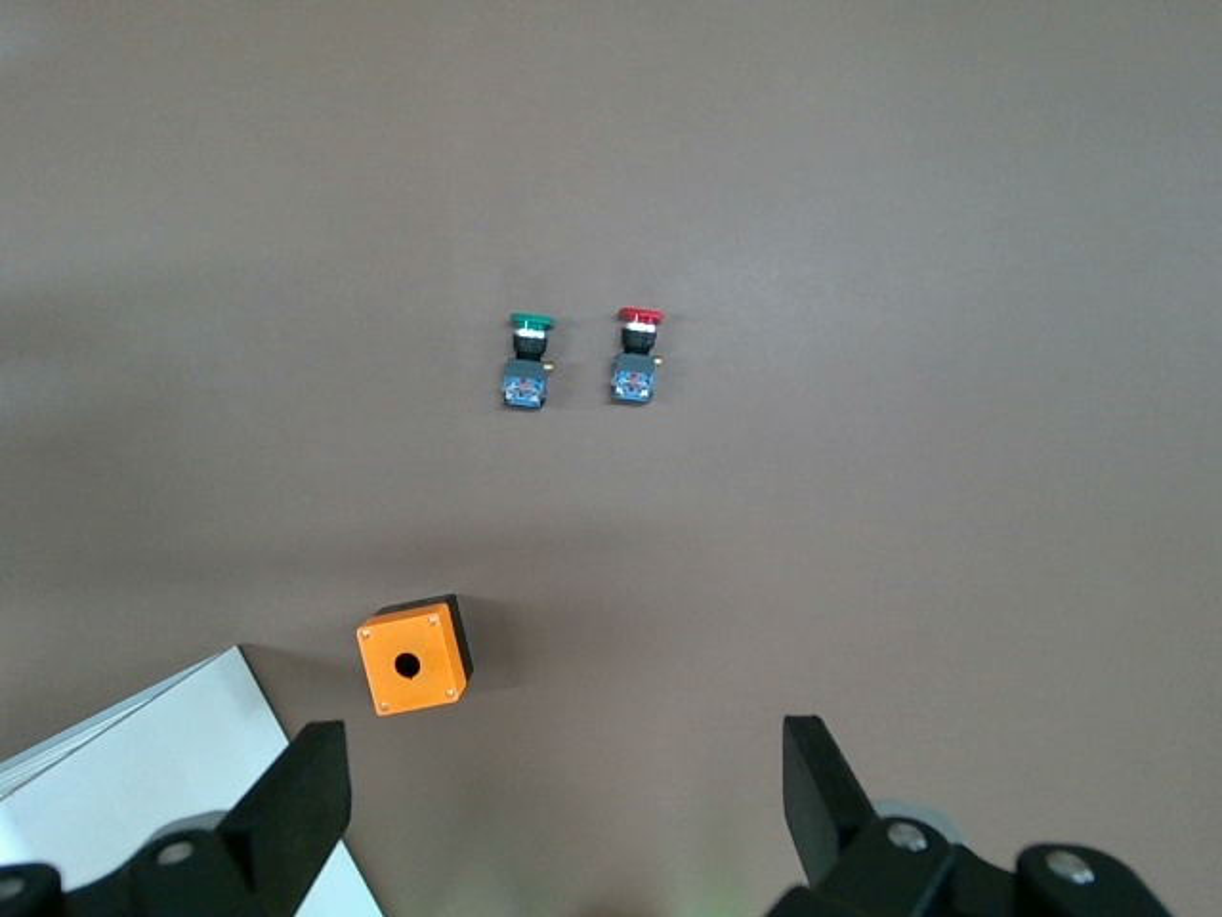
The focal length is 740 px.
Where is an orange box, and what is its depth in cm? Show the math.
Position in the image: (413, 644)
Endpoints: (404, 605), (426, 706)
Size in the image = √((426 − 404)² + (706 − 605)²) = 103 px
Real size ≈ 8.6 cm
Distance from the camera = focal length × real size / size in the image = 740 × 8.6 / 103 = 61.8 cm
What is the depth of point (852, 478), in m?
0.655
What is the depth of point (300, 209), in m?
0.643
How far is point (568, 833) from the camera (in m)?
0.697
